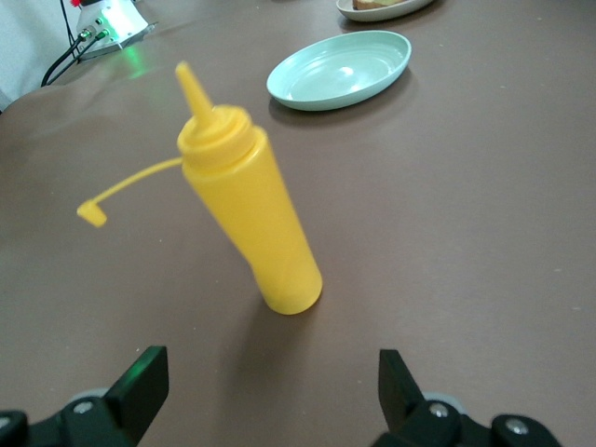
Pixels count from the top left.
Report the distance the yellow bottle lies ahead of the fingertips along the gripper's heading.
around 2.9 centimetres
